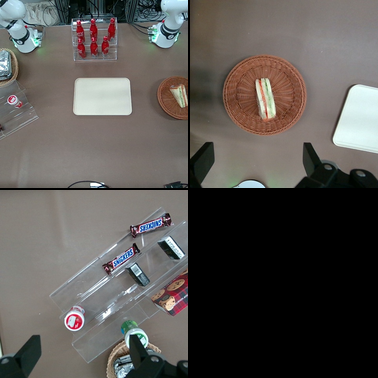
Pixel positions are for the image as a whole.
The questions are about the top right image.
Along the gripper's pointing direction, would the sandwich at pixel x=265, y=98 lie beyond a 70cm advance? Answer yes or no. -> no
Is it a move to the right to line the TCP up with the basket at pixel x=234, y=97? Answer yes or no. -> no
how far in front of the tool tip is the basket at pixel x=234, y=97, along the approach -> 41.2cm forward.
